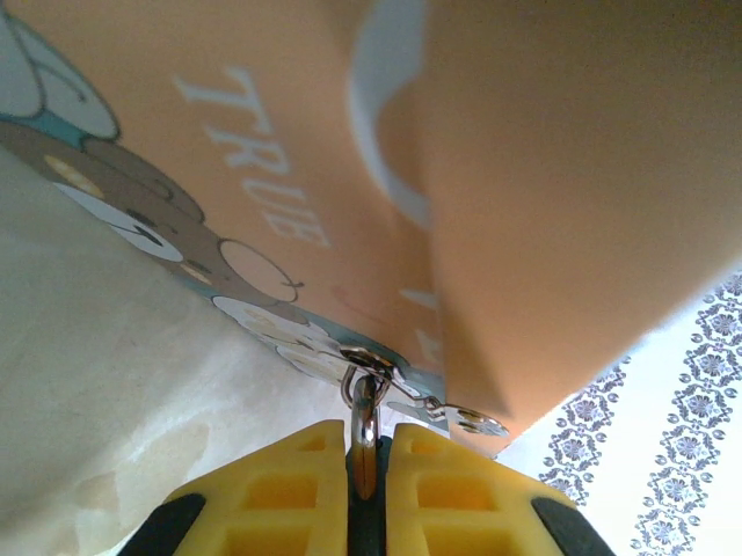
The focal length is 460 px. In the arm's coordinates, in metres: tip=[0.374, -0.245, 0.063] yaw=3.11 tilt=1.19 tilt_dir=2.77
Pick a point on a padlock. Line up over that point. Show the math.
Padlock: pixel (365, 408)
Spot straight below the gripper: (185, 372)
Gap right in the picture ≈ 0.001 m
Gap up in the picture ≈ 0.015 m (measured parallel to the ground, though from here the point appears below the landing spot)
Picture right, in the arm's axes = (cos(yaw), sin(yaw)) = (cos(3.11), sin(3.11)) = (-1.000, 0.032)
Picture up, in the arm's axes = (-sin(yaw), cos(yaw)) = (-0.032, -1.000)
Move = gap right × picture right + gap up × picture up = 0.001 × (-1.000, 0.032) + 0.015 × (-0.032, -1.000) = (-0.001, -0.015) m
New position = tip + move = (0.374, -0.245) + (-0.001, -0.015) = (0.373, -0.260) m
Length of the move = √((-0.001)² + (-0.015)²) = 0.015 m
Lined up before moving (within 0.02 m)? 0.015 < 0.02, so yes
